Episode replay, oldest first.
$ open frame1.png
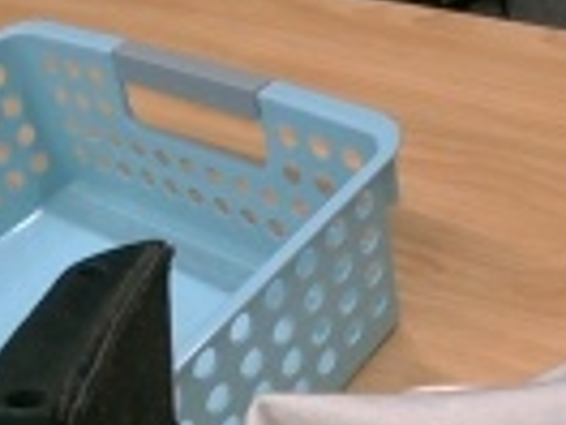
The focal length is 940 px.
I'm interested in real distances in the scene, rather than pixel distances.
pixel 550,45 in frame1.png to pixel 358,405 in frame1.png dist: 350 millimeters.
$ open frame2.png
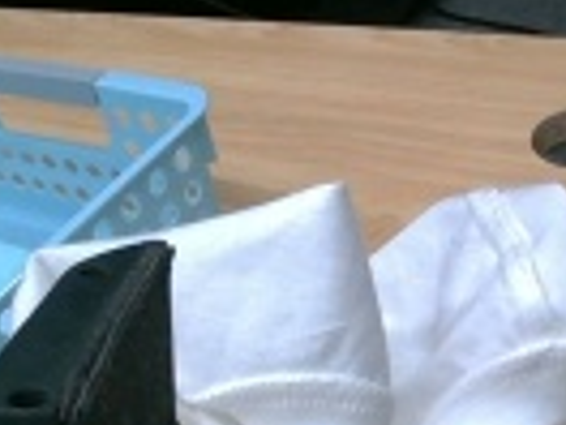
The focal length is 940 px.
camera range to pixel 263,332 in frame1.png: 271 millimeters.
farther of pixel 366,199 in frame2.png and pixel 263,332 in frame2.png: Pixel 366,199 in frame2.png.
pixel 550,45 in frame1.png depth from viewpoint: 468 millimeters.
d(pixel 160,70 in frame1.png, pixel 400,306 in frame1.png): 129 millimeters.
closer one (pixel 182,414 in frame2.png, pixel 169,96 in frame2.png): Pixel 182,414 in frame2.png.
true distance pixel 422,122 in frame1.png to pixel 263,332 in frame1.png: 199 millimeters.
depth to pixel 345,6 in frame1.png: 539 millimeters.
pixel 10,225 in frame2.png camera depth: 472 millimeters.
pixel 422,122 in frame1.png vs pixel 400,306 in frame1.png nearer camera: Pixel 400,306 in frame1.png.
